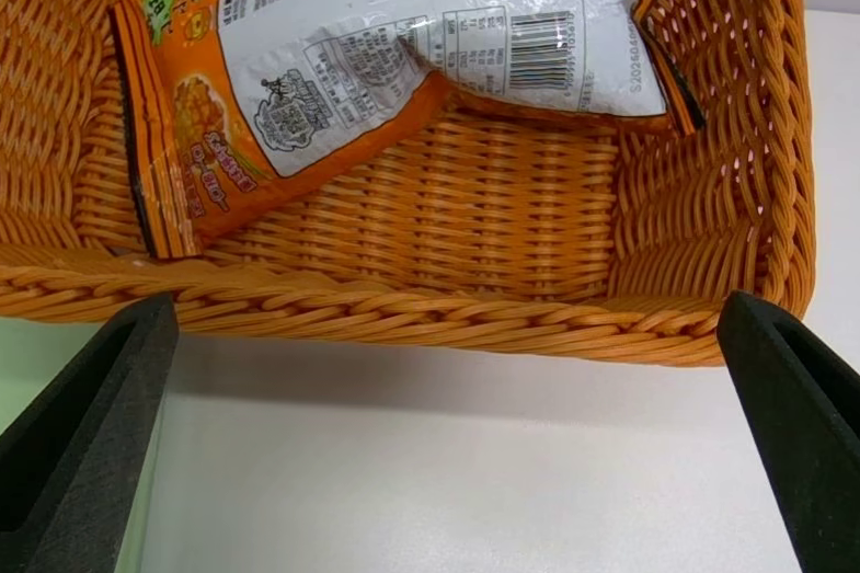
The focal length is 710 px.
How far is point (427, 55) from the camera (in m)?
0.228
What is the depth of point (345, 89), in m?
0.240
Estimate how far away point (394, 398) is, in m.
0.289
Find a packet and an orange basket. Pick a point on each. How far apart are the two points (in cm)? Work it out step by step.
Packet: at (287, 70), depth ≈ 23.4 cm
Orange basket: at (531, 238), depth ≈ 29.0 cm
Gap in the image plane ≈ 10.3 cm
Depth gap = 29.0 - 23.4 = 5.6 cm
Total distance = √(gap in the image plane² + depth gap²) = √(10.3² + 5.6²) = 11.7 cm
